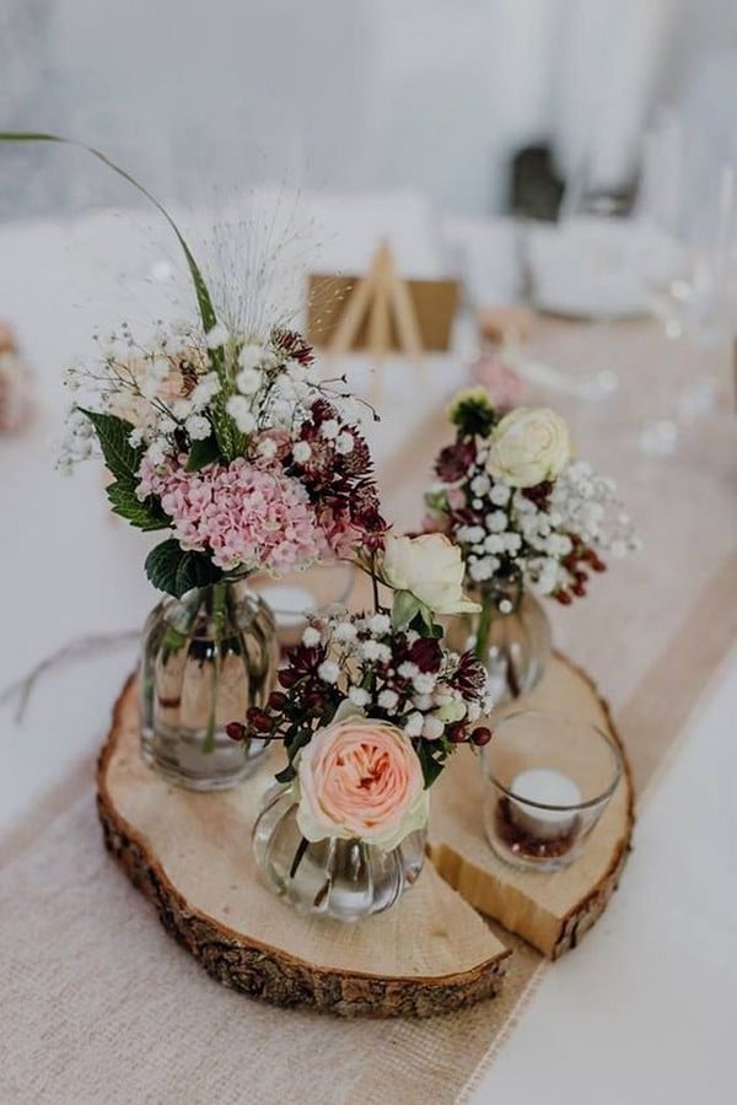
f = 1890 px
1. How much distance lies between the clear glass candle holder at (545, 787) and the white tealight candle at (545, 796), point to point in cm? Format: JSON
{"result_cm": 0.8}
2. What's the 3D distance the floral centerpiece arrangement at (222, 513) to the round glass vase at (206, 684) in cm? Format: JSON
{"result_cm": 15.0}
3. Which is farther from the spot the photo was taken from, the small wooden slice at (259, 923) or the spot at pixel (125, 645)? Format: JSON
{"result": "spot at pixel (125, 645)"}
4. Determine whether the clear glass candle holder at (545, 787) is located at a distance greater than 200 cm from the camera. Format: JSON
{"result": false}
5. Find the distance between the floral centerpiece arrangement at (222, 513) and the camera. In cm, please. Format: JSON
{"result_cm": 84.6}
6. What's the straight distance from the small wooden slice at (259, 923) over to the spot at pixel (125, 645) in cm? Format: JSON
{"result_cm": 26.0}
7. camera to the round glass vase at (206, 684) distance pls
In cm, please. Format: JSON
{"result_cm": 96.8}
8. How far does the camera sit from the white tealight candle at (545, 796) in cm? Format: JSON
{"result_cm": 97.9}
